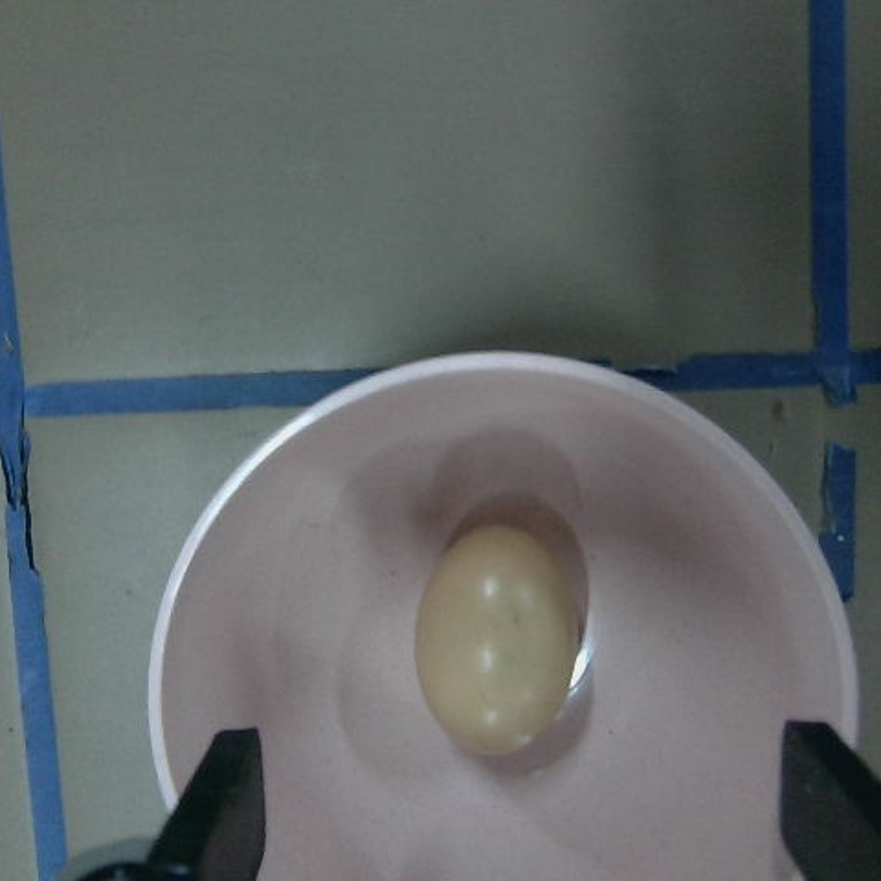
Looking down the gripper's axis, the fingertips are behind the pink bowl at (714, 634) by 1.9 in.
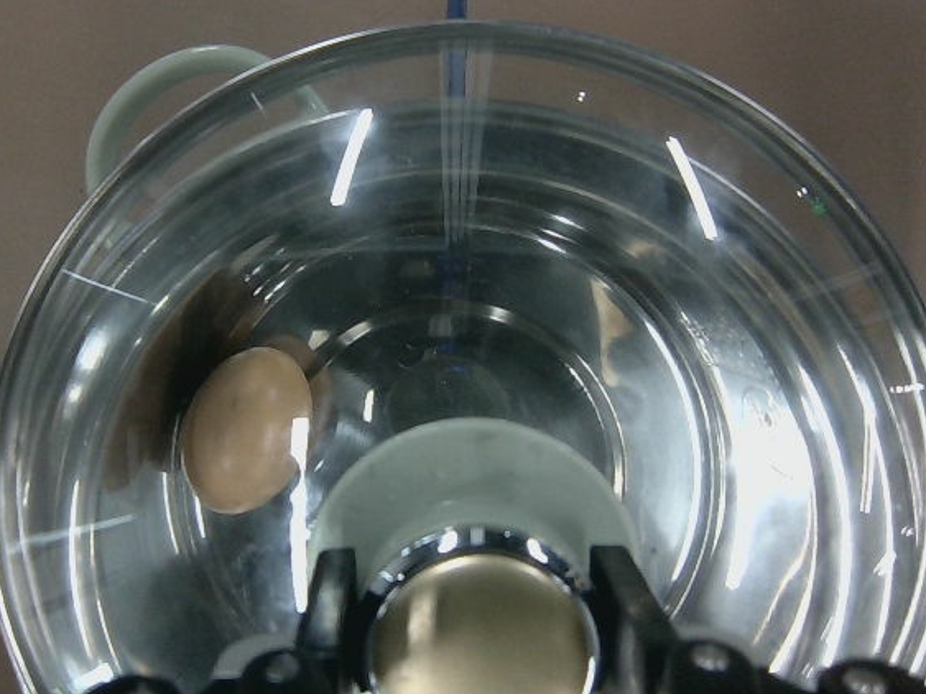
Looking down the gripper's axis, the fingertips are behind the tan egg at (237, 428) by 3.5 in.
